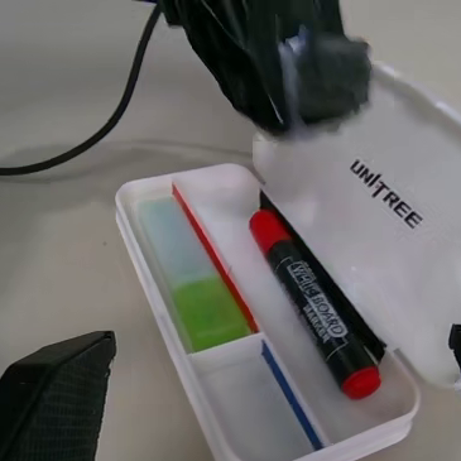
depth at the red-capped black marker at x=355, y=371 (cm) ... 19.0
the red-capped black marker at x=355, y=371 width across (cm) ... 1.4
